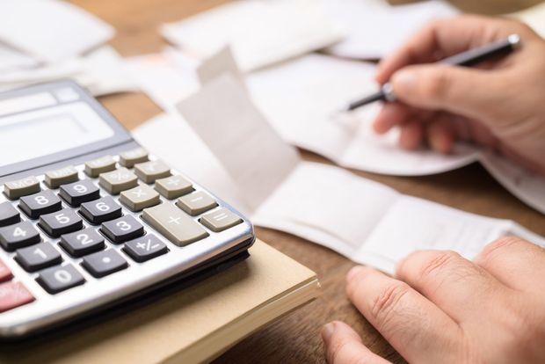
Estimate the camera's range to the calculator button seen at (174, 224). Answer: I'd say 36.6 centimeters.
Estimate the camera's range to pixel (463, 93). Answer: I'd say 49.1 centimeters.
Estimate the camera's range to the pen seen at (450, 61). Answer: I'd say 53.1 centimeters.
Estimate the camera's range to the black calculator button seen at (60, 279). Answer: I'd say 33.9 centimeters.
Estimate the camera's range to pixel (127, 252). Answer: I'd say 35.4 centimeters.
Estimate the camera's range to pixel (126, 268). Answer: I'd say 34.8 centimeters.
